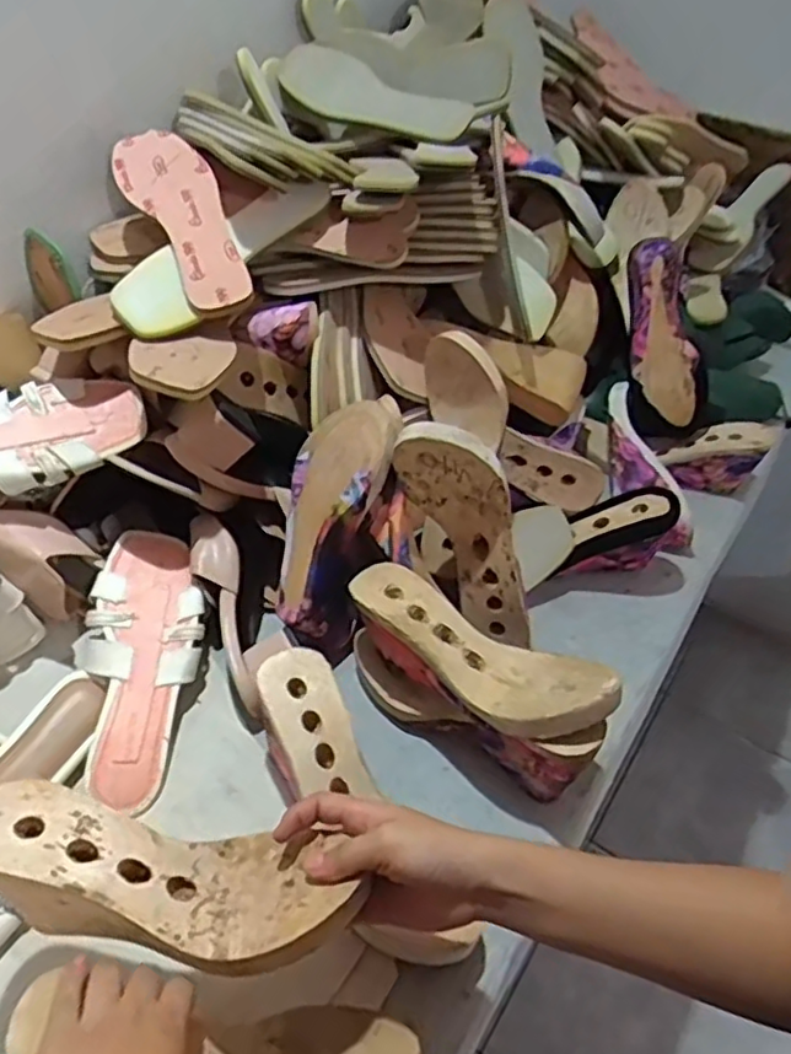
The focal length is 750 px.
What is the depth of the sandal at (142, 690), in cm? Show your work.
Opposite edges: (176, 538), (95, 798)
Physical size ~ 23.8 cm
Size in the image = sqrt((176 - 95)**2 + (798 - 538)**2) = 272 px
Distance = focal length * physical size / size in the image = 750 * 23.8 / 272 = 65.6 cm
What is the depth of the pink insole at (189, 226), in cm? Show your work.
Opposite edges: (137, 134), (243, 303)
Physical size ~ 18.9 cm
Size in the image = sqrt((243 - 137)**2 + (303 - 134)**2) = 199 px
Distance = focal length * physical size / size in the image = 750 * 18.9 / 199 = 71.2 cm
